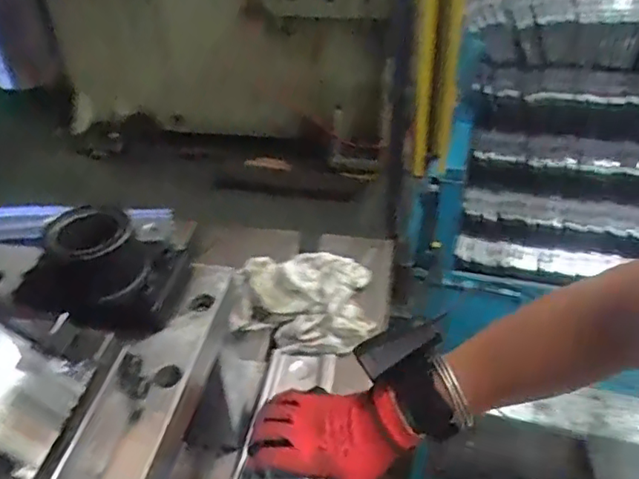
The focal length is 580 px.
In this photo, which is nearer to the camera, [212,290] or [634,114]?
[212,290]

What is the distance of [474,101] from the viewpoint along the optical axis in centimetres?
99.8

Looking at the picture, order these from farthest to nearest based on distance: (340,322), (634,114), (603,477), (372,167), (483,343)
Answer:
(372,167) → (603,477) → (634,114) → (340,322) → (483,343)

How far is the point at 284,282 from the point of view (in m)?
0.749

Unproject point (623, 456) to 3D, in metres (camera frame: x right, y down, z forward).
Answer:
(0.734, 0.525, 1.408)

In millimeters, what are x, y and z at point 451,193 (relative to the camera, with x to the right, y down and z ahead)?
(258, -91, 1138)

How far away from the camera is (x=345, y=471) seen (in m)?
0.484

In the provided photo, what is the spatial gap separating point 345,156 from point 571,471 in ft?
5.786

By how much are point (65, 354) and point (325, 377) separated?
1.180 feet

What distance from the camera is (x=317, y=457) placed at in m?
0.488

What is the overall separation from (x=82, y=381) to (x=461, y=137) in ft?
2.695

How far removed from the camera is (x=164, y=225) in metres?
0.847

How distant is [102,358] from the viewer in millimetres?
383

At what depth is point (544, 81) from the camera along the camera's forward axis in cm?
93.4

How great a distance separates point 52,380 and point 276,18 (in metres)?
1.807

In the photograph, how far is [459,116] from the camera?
100.7 cm

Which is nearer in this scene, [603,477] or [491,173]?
[491,173]

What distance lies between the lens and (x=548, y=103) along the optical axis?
96.9 centimetres

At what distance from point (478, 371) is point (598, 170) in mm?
694

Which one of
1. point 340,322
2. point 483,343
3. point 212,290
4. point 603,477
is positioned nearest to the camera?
point 483,343

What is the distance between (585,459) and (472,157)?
2.843ft

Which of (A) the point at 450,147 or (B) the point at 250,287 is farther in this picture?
(A) the point at 450,147

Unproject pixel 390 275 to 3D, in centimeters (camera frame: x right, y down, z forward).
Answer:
(10.9, 5.5, 89.4)
